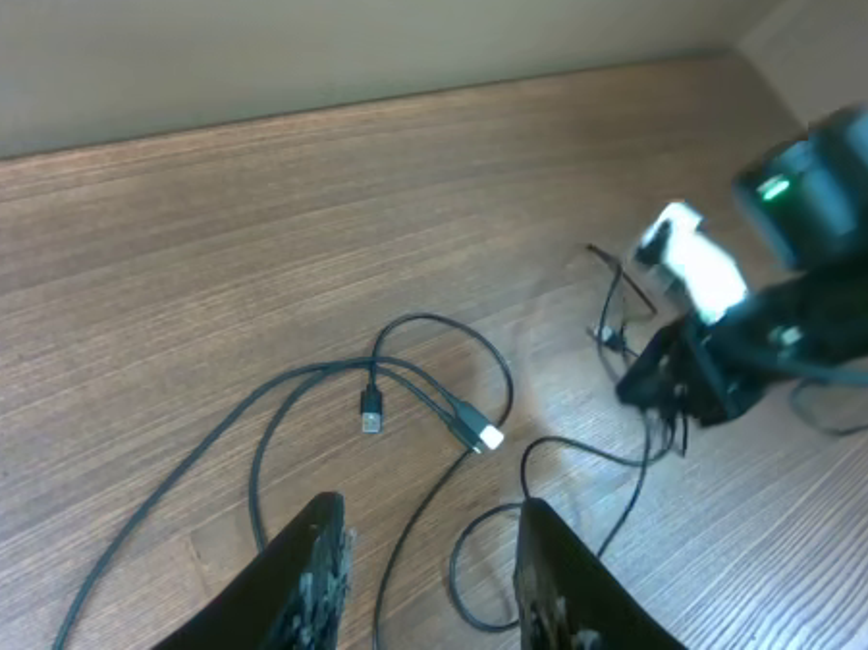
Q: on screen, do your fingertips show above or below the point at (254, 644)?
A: Above
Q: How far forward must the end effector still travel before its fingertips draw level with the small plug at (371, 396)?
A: 0.30 m
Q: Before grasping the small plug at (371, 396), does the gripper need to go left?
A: Yes
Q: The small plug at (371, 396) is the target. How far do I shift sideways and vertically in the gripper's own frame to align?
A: Left 0.05 m / down 0.18 m
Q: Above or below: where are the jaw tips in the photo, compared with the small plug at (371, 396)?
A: Below
